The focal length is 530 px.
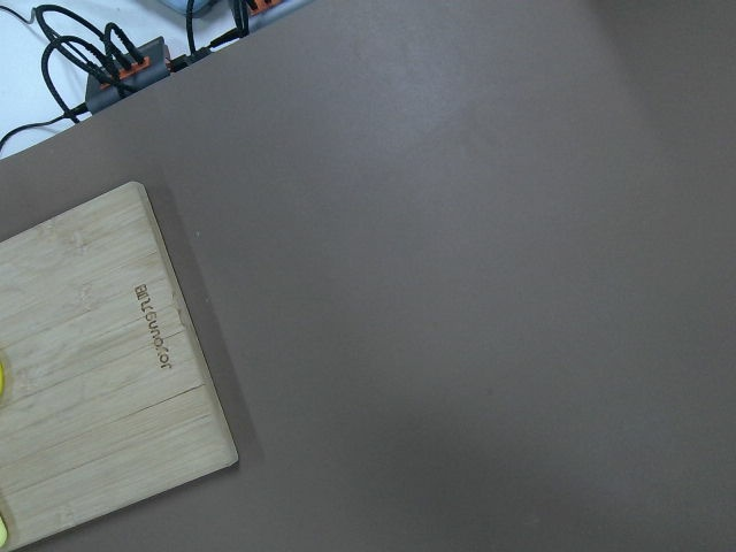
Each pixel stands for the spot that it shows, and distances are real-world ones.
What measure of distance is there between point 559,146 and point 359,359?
221 mm

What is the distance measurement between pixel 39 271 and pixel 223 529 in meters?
0.256

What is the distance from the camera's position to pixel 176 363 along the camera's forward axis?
412 mm

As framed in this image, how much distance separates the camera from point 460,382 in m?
0.395

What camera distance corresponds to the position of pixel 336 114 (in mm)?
428

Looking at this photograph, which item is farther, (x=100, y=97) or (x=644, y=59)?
(x=100, y=97)

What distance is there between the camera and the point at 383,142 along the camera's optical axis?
0.420 meters

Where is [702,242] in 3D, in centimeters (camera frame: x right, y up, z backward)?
(23.7, 2.3, -37.8)

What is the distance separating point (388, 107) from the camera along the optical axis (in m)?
0.422

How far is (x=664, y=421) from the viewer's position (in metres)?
0.372

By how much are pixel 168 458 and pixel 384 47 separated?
36.3 cm

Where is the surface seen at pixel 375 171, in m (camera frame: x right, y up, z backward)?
(0.005, 0.081, -0.419)

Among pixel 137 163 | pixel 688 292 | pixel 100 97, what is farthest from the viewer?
pixel 100 97

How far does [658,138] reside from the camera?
389mm

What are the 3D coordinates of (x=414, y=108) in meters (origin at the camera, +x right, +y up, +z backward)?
(0.035, 0.130, -0.418)

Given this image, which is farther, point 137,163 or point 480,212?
point 137,163

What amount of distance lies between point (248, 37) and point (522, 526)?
1.436ft

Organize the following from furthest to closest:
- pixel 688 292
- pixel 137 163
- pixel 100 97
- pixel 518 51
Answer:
1. pixel 100 97
2. pixel 137 163
3. pixel 518 51
4. pixel 688 292

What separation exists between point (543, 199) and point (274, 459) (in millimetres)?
285

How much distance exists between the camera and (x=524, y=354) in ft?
1.280

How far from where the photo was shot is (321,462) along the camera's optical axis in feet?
1.331

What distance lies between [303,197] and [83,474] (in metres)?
0.277

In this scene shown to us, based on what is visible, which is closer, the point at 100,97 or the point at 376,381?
the point at 376,381
